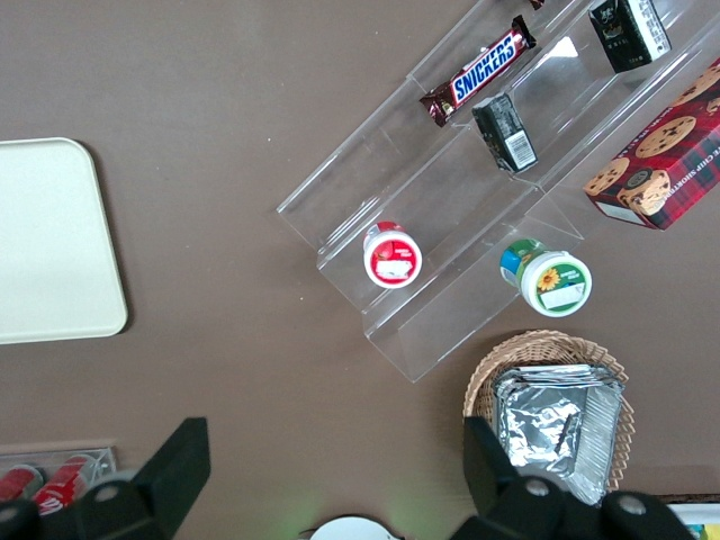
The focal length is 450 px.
Q1. between the spot at 116,160 and the spot at 258,447 which is further from camera
A1. That would be the spot at 258,447.

Q2. How far away does the spot at 228,62 sit from the point where this was shot, in cm?
A2. I'd say 51.9 centimeters.

Q3. Distance of the spot at 255,205 from the lens, in cm?
A3. Depth: 56.8 centimeters.

Q4. Find the distance between the spot at 560,60 and the camera. Answer in cm.
A4. About 52.5 centimeters from the camera.

